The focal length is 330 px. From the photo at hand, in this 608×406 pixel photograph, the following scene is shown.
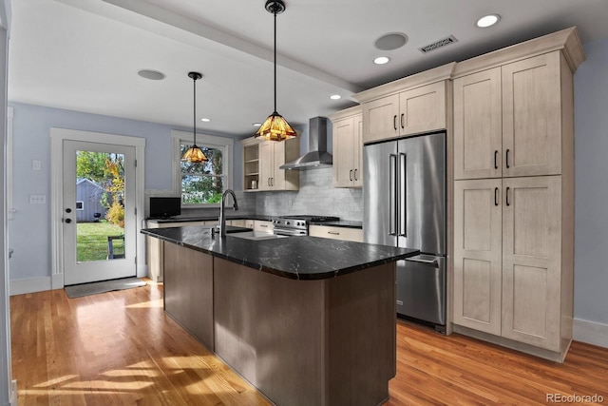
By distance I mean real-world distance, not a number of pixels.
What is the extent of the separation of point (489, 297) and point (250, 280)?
79.4 inches

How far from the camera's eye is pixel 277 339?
73.3 inches

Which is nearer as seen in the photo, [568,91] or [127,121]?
[568,91]

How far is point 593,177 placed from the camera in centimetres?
270

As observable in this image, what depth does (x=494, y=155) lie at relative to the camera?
268cm

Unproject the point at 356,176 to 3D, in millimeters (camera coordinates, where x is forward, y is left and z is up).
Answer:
(4121, -666, 336)

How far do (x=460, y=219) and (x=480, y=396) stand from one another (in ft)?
4.60

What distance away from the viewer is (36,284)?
4324mm

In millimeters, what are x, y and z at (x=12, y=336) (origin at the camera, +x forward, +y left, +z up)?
(2900, 2590, -1183)

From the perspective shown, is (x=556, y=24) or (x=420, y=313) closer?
(x=556, y=24)

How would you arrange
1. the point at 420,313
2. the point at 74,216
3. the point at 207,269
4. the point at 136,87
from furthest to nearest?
the point at 74,216, the point at 136,87, the point at 420,313, the point at 207,269

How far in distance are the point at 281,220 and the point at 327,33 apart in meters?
2.81

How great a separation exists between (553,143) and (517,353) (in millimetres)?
1647

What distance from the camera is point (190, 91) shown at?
3889 mm

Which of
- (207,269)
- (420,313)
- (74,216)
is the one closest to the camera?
(207,269)

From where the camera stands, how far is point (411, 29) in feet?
8.41

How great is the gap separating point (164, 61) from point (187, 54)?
0.28m

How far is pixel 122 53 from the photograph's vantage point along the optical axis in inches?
114

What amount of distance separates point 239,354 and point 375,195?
6.67 ft

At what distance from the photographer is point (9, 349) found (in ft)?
5.54

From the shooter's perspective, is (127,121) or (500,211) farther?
(127,121)

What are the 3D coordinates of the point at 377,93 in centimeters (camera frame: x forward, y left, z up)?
(343, -77, 115)

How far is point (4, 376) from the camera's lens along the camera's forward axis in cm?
158
